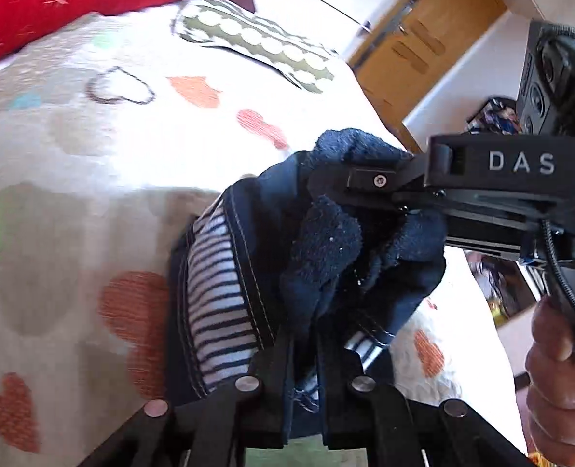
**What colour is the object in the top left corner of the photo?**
The object in the top left corner is red.

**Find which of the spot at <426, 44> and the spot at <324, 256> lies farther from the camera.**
the spot at <426, 44>

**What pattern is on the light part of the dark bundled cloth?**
The light part of the dark bundled cloth has thin dark stripes.

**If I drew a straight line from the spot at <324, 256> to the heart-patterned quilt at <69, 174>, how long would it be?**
roughly 22.7 centimeters

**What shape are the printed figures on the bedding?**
The printed figures on the bedding are heart-shaped.

